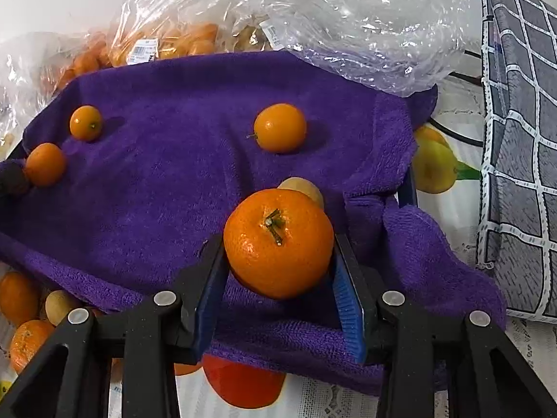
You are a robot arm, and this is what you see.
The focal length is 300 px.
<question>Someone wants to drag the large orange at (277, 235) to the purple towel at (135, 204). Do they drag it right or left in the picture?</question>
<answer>left</answer>
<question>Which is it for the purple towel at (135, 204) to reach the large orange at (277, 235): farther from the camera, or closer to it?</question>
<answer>closer</answer>
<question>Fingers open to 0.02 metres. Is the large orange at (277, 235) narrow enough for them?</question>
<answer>no</answer>
